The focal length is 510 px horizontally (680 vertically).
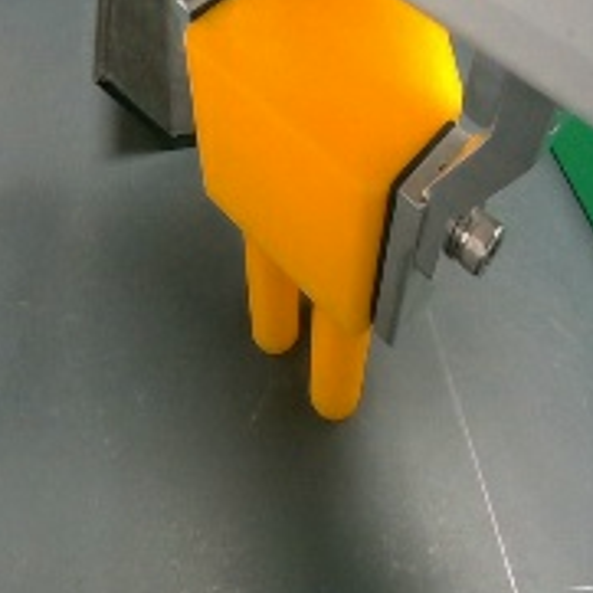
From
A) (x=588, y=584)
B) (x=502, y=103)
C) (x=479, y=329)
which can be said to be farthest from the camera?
(x=479, y=329)

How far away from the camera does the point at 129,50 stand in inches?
9.75

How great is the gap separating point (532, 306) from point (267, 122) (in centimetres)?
13.8

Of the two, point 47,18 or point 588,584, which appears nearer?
point 588,584

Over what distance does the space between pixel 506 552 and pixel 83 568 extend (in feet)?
0.456

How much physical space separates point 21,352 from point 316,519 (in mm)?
127

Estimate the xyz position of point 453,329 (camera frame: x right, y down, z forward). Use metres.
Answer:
(0.064, 0.010, 0.208)

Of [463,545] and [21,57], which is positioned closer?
[463,545]

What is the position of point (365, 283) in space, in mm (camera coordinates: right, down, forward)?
(18, -3, 137)

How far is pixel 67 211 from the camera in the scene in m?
0.235

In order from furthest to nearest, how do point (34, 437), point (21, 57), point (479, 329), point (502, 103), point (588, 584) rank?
1. point (21, 57)
2. point (479, 329)
3. point (34, 437)
4. point (588, 584)
5. point (502, 103)

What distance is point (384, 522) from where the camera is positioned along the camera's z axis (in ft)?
0.564

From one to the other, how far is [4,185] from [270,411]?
0.521 feet

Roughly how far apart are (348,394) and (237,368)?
0.149 feet

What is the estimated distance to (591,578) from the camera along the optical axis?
16.5cm

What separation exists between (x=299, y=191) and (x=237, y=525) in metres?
0.089

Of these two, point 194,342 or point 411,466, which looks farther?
point 194,342

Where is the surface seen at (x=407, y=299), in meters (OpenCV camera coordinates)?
(0.029, 0.001, 0.135)

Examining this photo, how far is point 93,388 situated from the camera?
0.194 m

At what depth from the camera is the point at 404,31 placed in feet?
0.463

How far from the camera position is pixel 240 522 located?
0.561 ft

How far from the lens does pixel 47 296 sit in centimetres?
21.3

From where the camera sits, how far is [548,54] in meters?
0.064
